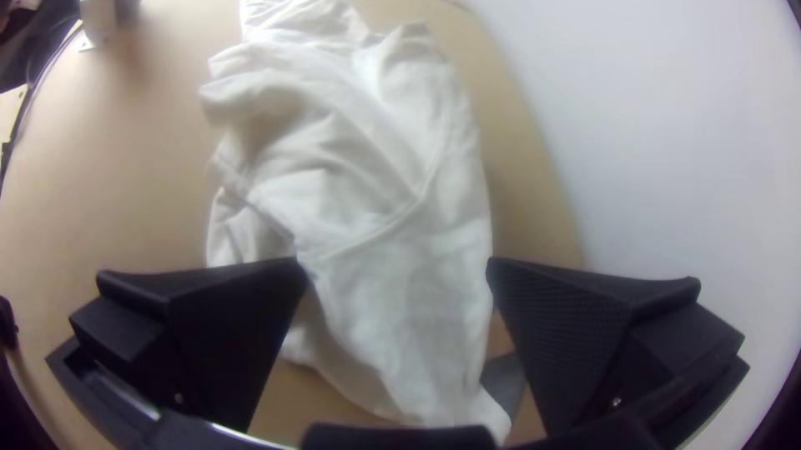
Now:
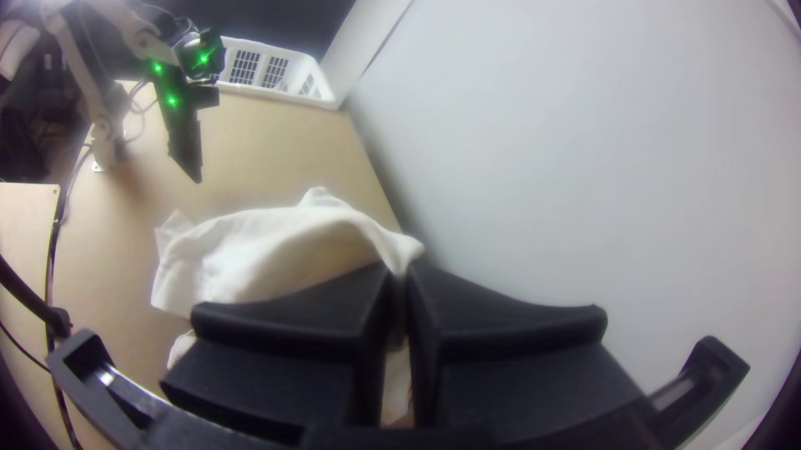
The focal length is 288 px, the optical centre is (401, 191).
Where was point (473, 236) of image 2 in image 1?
[626, 199]
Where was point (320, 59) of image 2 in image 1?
out of view
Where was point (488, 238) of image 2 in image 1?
[645, 207]
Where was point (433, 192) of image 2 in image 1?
[579, 131]
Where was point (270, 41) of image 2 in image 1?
out of view
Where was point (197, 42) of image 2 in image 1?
out of view
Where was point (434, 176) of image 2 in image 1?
[582, 111]
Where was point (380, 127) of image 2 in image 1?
[504, 41]
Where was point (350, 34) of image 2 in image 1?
out of view
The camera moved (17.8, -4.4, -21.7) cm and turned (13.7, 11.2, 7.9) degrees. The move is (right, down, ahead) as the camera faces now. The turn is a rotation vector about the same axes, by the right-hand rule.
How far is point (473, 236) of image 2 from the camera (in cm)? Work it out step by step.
In image 1: (626, 199)
Lens distortion: too large to triangulate
Estimated depth ≈ 74.0 cm
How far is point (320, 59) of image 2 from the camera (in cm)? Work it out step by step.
In image 1: out of view, so can't triangulate
Estimated depth ≈ 164.4 cm
